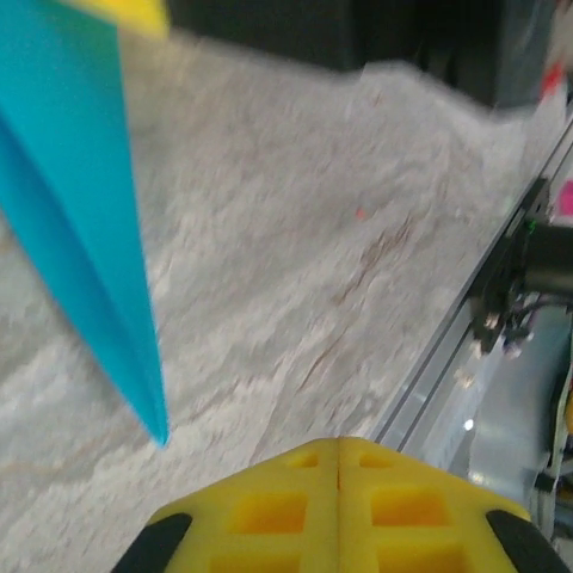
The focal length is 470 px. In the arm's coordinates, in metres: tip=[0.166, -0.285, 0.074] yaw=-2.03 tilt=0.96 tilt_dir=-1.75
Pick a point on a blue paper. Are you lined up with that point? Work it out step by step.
Blue paper: pixel (31, 88)
Spot straight below the gripper: (149, 384)
Offset right in the picture ≈ -0.022 m
Offset up in the picture ≈ 0.074 m
Picture right, in the arm's axes = (cos(yaw), sin(yaw)) = (cos(-2.03), sin(-2.03)) = (-0.443, -0.896)
Picture up, in the arm's axes = (-sin(yaw), cos(yaw)) = (0.896, -0.443)
Move = offset right · picture right + offset up · picture up = -0.022 · (-0.443, -0.896) + 0.074 · (0.896, -0.443) = (0.076, -0.013) m
Target = tip + move = (0.166, -0.285) + (0.076, -0.013) = (0.242, -0.298) m
Length of the move = √(0.076² + (-0.013)²) = 0.077 m
Lined up (within 0.02 m)? 0.077 ≥ 0.02, so no
